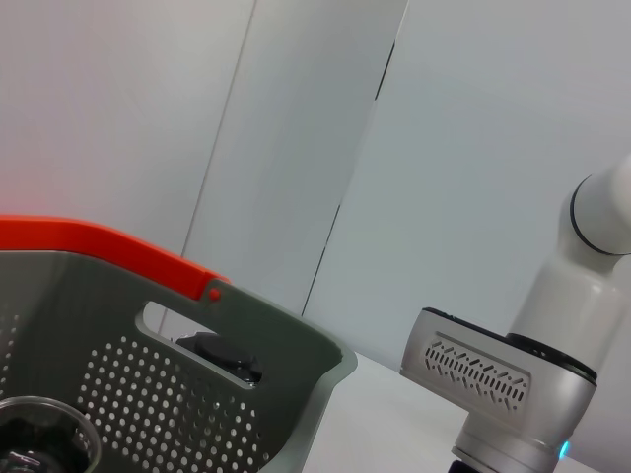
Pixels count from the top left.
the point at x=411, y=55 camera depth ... 0.87m
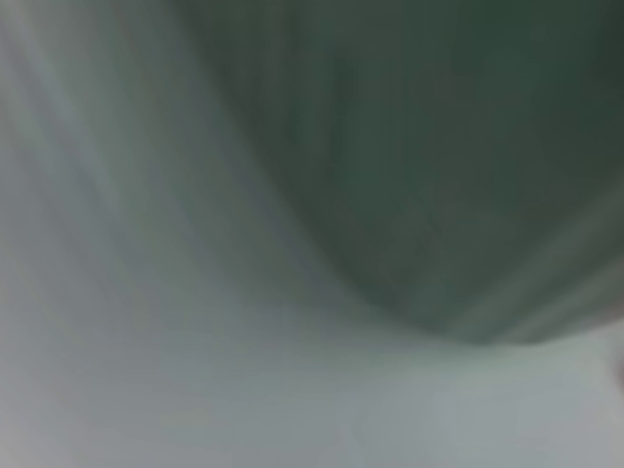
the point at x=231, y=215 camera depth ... 0.23m
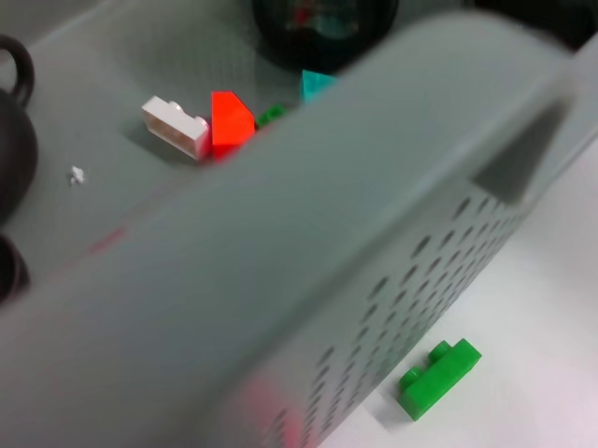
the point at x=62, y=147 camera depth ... 0.27m
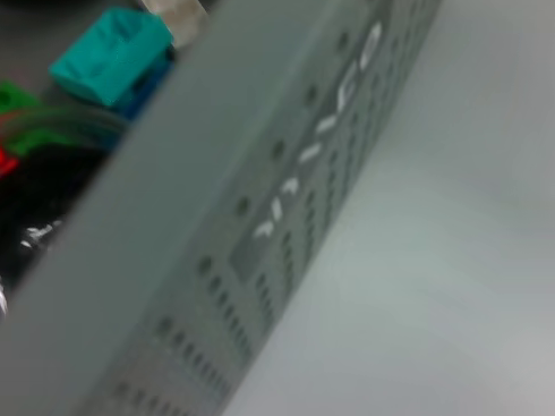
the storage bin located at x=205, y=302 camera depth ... 0.11m
